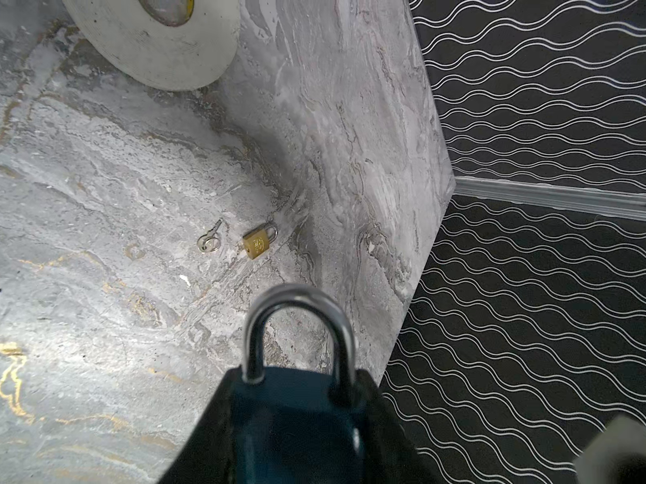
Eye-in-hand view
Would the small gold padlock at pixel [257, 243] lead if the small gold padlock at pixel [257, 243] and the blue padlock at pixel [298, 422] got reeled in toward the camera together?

no

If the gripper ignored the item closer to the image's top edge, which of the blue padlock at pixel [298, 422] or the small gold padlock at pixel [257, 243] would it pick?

the blue padlock

